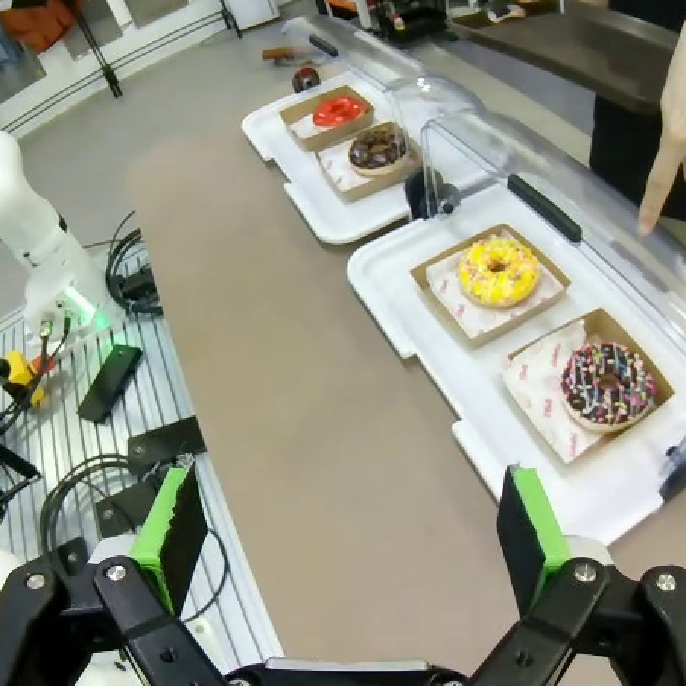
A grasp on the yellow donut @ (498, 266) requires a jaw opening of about 95 mm.
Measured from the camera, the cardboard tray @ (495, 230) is 656 mm away.
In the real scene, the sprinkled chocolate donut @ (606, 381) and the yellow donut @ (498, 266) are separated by 206 mm, point to point.
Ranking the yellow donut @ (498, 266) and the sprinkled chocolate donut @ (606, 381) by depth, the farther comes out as the yellow donut.
